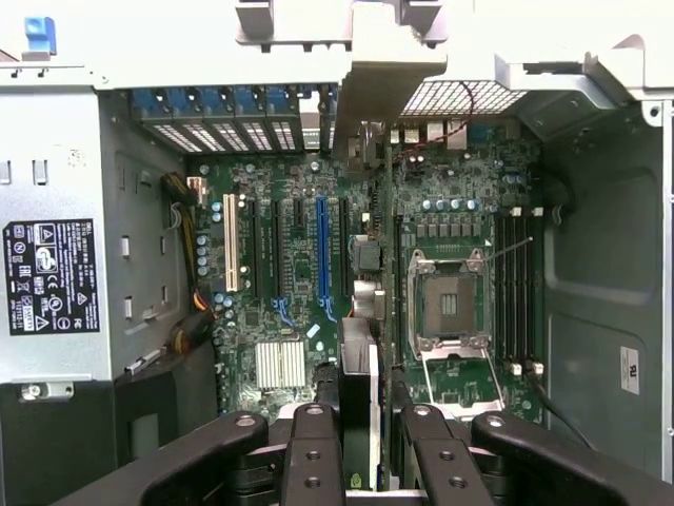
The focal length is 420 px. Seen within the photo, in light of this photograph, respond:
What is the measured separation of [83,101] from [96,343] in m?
0.136

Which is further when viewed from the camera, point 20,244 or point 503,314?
point 503,314

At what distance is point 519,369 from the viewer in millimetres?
373

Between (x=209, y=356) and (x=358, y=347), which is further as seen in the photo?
(x=209, y=356)

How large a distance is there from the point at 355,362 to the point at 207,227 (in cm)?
28.4

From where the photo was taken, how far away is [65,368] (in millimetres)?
234

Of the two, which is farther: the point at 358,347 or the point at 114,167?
the point at 114,167

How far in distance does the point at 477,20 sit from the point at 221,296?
0.359 m

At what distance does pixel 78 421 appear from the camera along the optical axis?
234mm

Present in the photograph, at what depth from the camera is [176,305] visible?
0.342 meters

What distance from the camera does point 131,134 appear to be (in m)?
0.267

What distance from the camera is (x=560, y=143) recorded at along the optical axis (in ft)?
1.113

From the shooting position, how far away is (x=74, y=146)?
0.230 m

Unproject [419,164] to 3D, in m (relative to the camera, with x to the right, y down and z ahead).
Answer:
(0.076, -0.085, 0.378)

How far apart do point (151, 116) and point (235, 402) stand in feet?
0.830

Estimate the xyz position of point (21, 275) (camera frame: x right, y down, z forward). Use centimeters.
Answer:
(-17.6, 1.0, 23.0)

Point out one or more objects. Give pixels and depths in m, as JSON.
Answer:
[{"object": "empty processor socket", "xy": [448, 300], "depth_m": 0.384}, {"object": "card", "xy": [358, 395], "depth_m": 0.118}]

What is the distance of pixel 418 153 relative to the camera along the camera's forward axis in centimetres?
37.6
